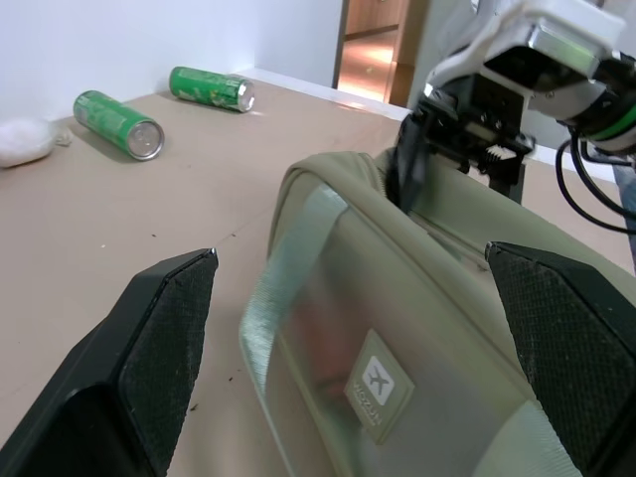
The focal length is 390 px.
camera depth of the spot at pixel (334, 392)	7.9 inches
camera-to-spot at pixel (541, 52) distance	7.0 inches
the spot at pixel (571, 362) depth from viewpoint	2.7 inches
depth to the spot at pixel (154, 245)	14.5 inches
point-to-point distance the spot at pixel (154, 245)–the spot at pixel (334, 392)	9.6 inches
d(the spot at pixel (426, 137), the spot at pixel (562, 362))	7.5 inches
